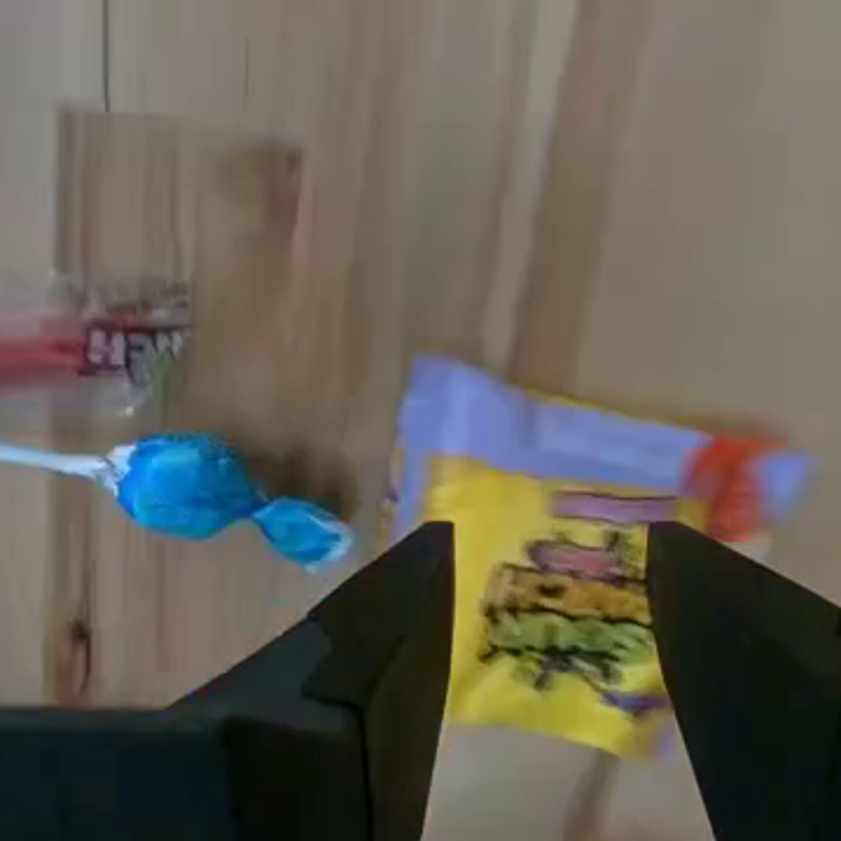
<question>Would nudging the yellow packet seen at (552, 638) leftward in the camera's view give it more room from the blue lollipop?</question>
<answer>No.</answer>
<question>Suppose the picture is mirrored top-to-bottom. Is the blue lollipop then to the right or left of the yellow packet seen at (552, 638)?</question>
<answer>Left.</answer>
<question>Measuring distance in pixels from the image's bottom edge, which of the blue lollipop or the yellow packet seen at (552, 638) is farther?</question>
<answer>The blue lollipop.</answer>
